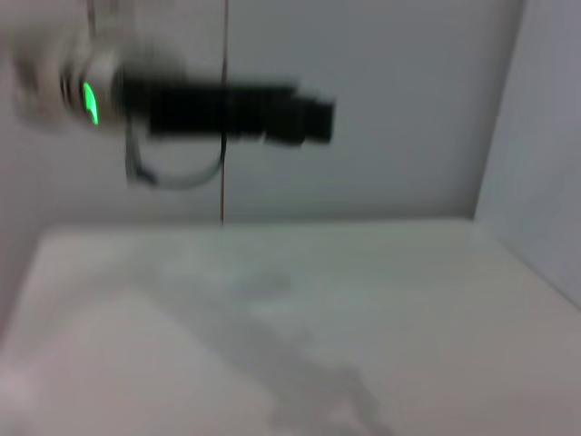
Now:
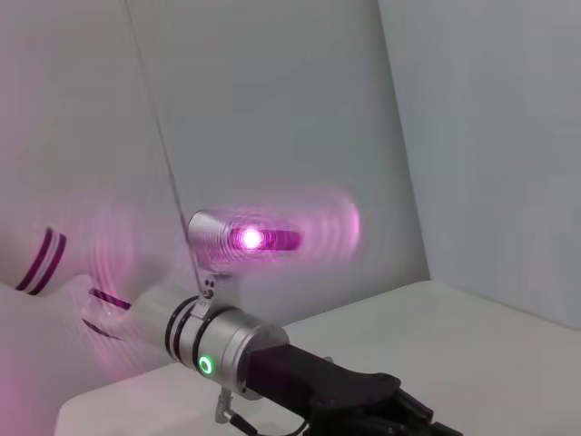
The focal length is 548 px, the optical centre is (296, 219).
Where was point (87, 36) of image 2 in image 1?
out of view
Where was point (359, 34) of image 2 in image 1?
out of view
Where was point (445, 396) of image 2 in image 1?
[459, 383]
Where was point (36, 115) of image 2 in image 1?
out of view
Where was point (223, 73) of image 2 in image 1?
out of view
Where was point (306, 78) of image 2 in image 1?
out of view
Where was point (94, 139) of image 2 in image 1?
out of view
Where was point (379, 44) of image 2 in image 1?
out of view
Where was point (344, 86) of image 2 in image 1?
out of view
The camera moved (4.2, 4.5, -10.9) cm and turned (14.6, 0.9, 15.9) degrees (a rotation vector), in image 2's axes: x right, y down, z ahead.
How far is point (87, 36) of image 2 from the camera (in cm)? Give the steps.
Same point in image 1: out of view, so can't triangulate
Estimated depth: about 71.2 cm
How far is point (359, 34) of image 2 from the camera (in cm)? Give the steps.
Same point in image 1: out of view, so can't triangulate
Estimated depth: about 81.9 cm
